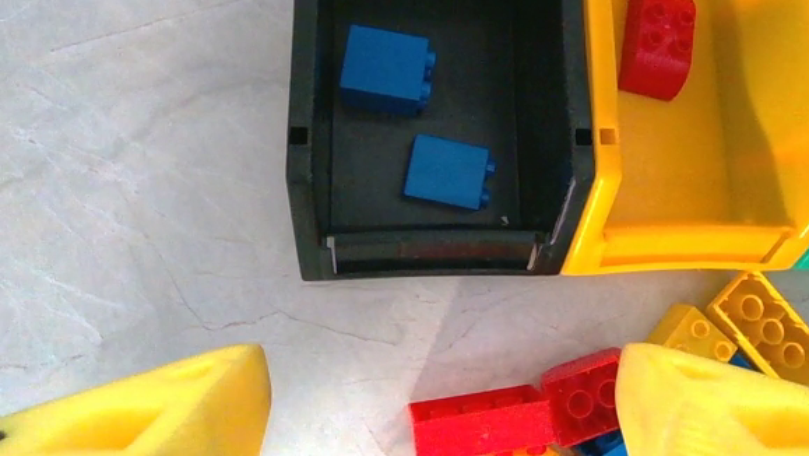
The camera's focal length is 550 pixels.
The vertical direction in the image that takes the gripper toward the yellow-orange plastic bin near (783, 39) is up.
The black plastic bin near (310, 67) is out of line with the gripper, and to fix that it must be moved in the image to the right.
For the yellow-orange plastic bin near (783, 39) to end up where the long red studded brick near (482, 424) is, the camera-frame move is 6 inches left, 7 inches down and 1 inch back.
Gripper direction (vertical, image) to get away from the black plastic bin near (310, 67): down.
